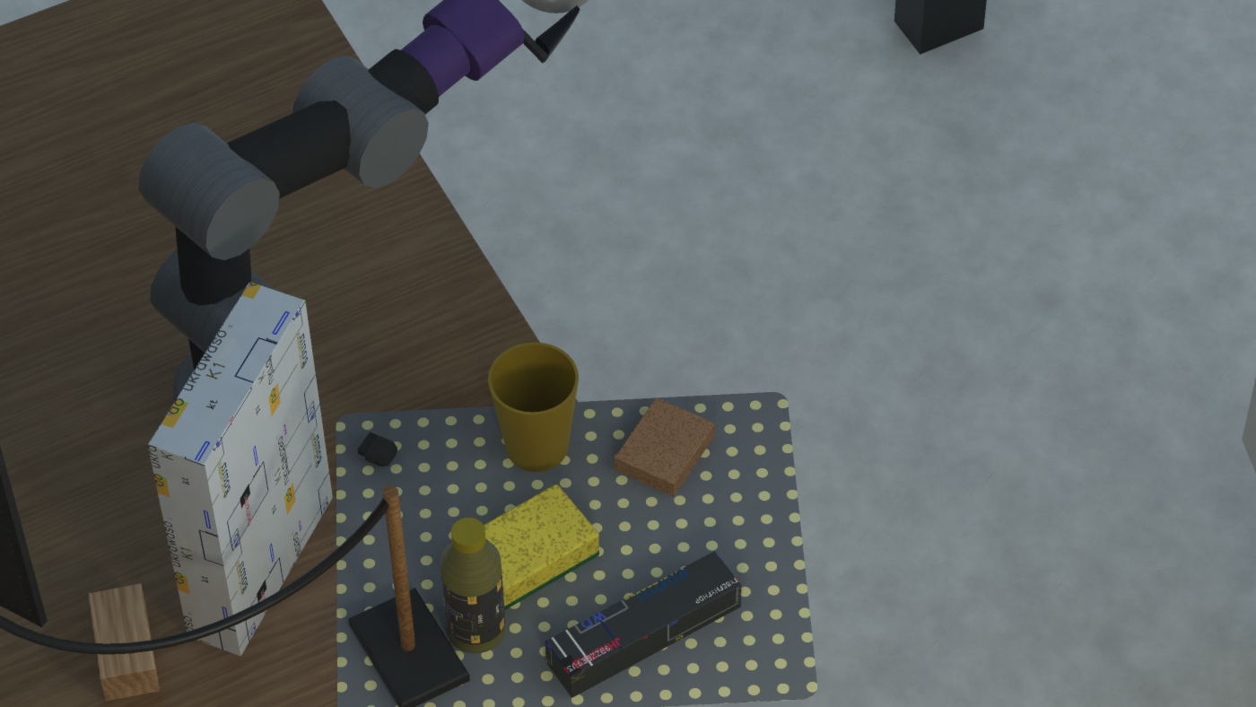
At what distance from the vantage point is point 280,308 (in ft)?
9.820

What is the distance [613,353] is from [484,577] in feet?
4.692

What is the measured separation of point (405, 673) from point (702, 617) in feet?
0.905

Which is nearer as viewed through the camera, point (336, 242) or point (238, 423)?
point (238, 423)

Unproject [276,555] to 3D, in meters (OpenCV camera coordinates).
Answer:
(-0.322, 0.186, 3.139)

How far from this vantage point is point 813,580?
423.7 cm

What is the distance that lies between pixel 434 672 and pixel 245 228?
0.437 m

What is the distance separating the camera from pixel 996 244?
4.560m

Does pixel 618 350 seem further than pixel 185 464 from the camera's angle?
Yes

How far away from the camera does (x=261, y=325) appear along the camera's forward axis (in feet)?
9.783

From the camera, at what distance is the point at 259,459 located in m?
3.017

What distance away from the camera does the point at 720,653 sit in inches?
123.16

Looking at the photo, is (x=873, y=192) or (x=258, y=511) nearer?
(x=258, y=511)

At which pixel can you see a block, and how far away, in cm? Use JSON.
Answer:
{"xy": [123, 625], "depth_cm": 310.8}

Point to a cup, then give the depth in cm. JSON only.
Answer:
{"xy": [535, 403], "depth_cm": 326.6}

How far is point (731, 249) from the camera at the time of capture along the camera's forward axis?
456.0cm

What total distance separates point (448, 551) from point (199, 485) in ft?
0.814

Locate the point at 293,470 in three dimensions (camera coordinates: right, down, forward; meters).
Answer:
(-0.304, 0.106, 3.111)

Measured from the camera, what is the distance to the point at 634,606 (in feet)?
10.223
